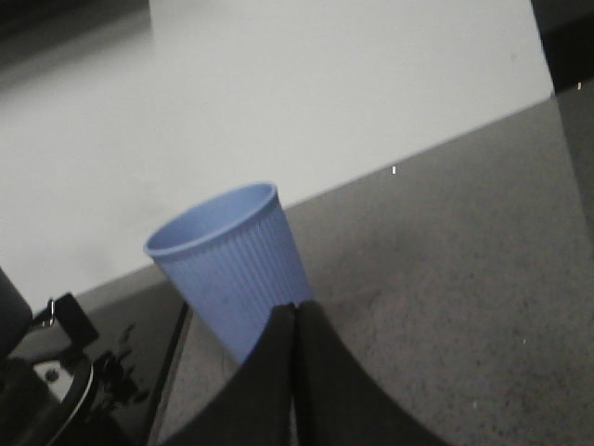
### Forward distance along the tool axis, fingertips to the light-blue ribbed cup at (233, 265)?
About 10.8 cm

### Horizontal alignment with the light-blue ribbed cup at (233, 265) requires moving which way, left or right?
Left

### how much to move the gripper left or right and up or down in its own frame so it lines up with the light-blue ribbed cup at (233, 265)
3.3 cm to the left, 3.5 cm down

